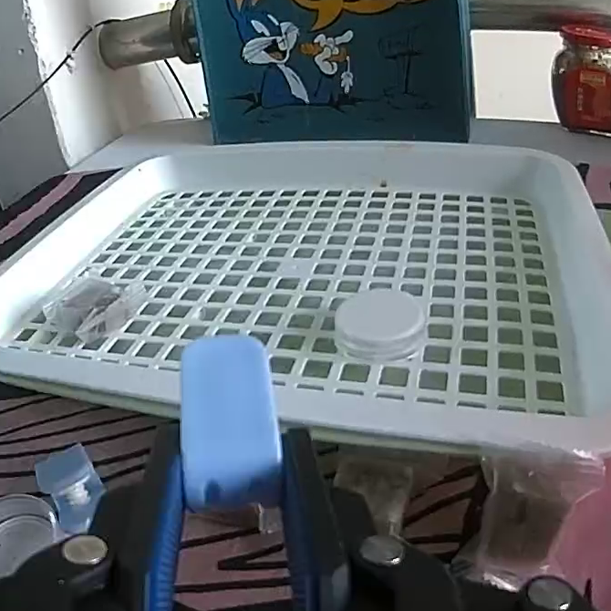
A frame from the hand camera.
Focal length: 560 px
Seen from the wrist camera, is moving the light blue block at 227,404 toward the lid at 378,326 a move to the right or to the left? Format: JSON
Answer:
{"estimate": "right"}
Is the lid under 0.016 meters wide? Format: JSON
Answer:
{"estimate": false}
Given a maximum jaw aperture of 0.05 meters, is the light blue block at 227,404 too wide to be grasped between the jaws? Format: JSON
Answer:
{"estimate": false}
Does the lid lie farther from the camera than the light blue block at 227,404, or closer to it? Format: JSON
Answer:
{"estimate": "farther"}
